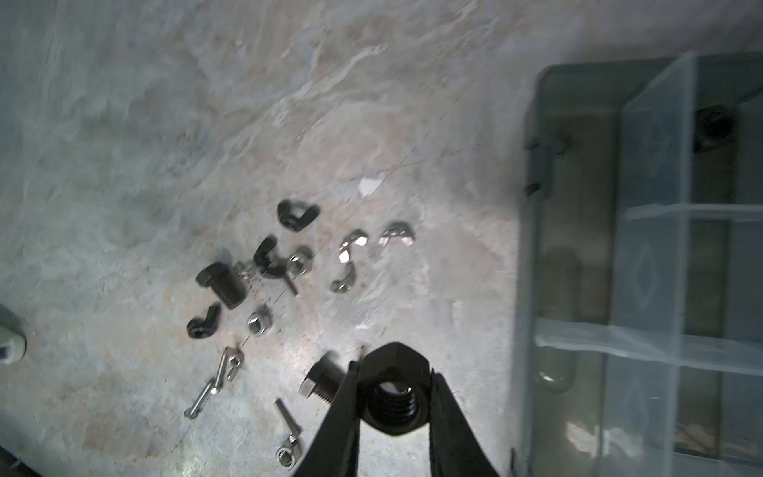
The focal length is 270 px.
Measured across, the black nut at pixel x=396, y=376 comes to 2 centimeters.
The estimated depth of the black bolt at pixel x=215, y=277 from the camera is 24 centimeters.
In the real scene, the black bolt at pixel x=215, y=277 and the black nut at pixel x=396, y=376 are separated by 22 centimeters, point to point.
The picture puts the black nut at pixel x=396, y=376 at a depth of 8 centimeters.
